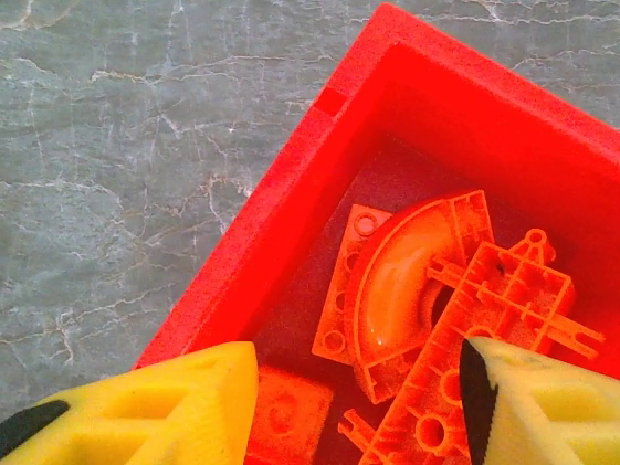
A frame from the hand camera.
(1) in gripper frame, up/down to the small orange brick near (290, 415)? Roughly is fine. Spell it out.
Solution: Down: three inches
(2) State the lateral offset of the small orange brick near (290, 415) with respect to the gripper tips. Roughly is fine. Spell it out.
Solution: Left: one inch
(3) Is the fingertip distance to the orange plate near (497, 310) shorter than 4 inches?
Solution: Yes
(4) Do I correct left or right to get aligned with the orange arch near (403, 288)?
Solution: Right
